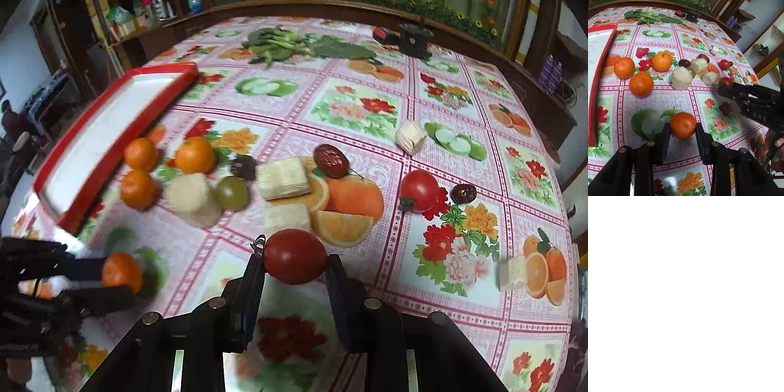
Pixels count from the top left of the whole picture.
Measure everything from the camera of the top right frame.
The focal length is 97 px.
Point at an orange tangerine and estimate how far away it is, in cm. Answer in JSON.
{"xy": [683, 125], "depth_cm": 10.6}
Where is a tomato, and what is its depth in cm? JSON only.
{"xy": [725, 82], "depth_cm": 16.6}
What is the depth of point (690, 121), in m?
0.111
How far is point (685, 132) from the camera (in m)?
0.106
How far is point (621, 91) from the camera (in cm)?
12.9
